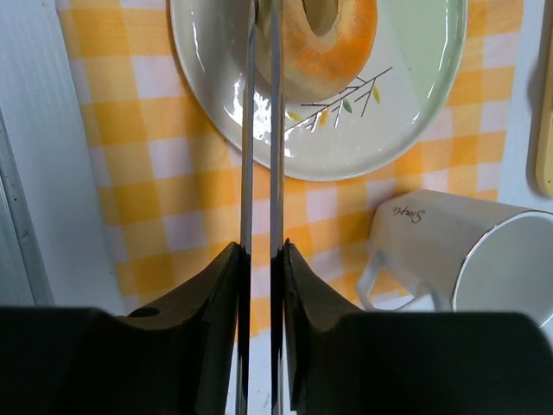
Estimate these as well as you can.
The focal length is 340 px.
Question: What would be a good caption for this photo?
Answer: Gripper reaching over a breakfast setting

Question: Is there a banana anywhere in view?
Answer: No, there is no banana in view.

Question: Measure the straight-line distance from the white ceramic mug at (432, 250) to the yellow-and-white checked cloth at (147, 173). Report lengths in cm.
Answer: 18 cm

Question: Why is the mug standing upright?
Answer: It isn't upright; the mug is lying on its side.

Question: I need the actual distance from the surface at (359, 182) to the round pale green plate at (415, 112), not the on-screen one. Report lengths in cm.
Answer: 7 cm

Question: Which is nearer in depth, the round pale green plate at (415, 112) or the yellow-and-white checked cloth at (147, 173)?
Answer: the yellow-and-white checked cloth

